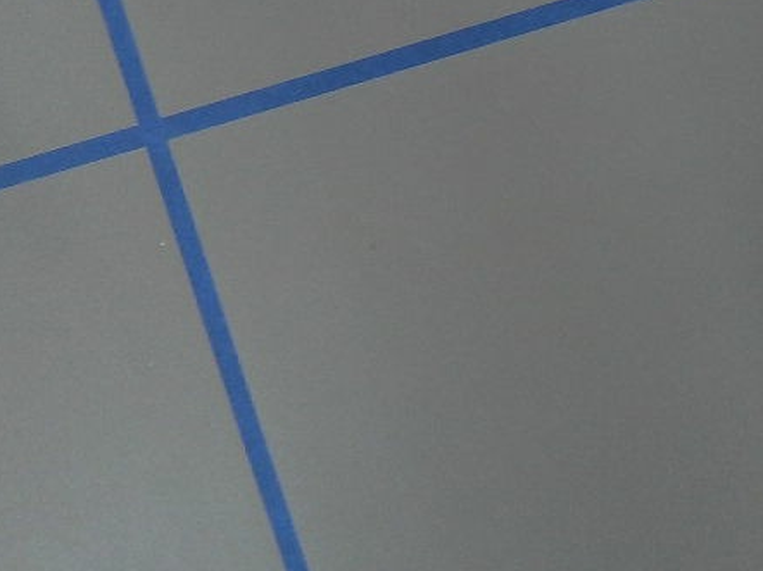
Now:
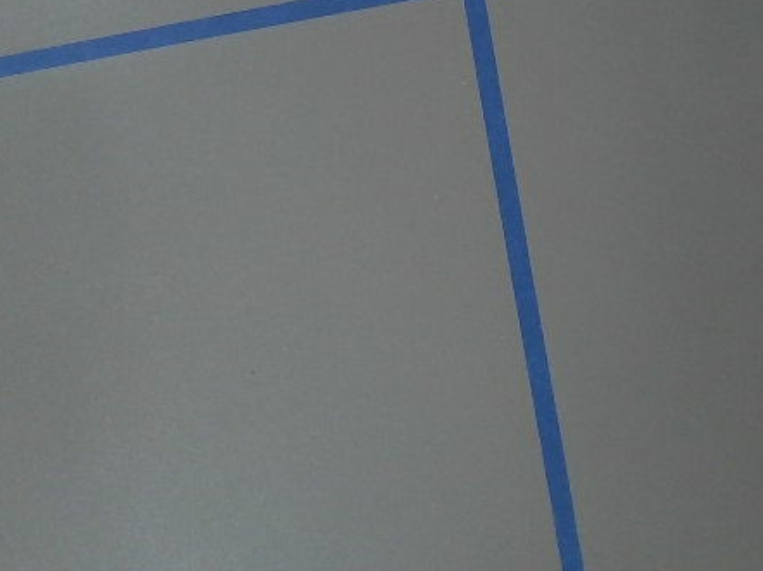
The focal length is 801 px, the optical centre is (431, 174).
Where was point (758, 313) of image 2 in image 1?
[562, 411]
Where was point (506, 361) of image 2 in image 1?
[319, 485]
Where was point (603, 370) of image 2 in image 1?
[416, 483]
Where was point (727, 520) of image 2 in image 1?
out of view
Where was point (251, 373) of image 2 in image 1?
[60, 526]
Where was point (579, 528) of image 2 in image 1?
out of view
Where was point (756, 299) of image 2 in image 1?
[559, 397]
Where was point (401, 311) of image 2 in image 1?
[206, 448]
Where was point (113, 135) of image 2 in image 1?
out of view
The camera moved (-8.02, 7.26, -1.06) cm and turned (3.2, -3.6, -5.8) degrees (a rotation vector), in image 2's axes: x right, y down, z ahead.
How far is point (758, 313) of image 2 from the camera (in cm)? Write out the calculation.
In image 1: (562, 411)
Lens distortion: small
Without the rotation = (562, 411) rotated by (-3.2, 3.6, 5.8) degrees = (589, 479)
Parallax in x = 589 - 758 = -169 px
Pixels from centre = 589 - 431 = 158 px
Depth = (focal length · move right - pixels from centre · move ahead) / parallax = (801 · (-8.02) - 158 · (-1.06)) / (-169) = (-6424.02 - (-167.48)) / (-169) = -6256.54 / (-169) = 37.0 cm
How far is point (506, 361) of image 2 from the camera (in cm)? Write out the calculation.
In image 1: (319, 485)
Lens distortion: small
Without the rotation = (319, 485) rotated by (-3.2, 3.6, 5.8) degrees = (334, 524)
Parallax in x = 334 - 506 = -172 px
Pixels from centre = 334 - 431 = -97 px
Depth = (focal length · move right - pixels from centre · move ahead) / parallax = (801 · (-8.02) - (-97) · (-1.06)) / (-172) = (-6424.02 - 102.82) / (-172) = -6526.84 / (-172) = 37.9 cm
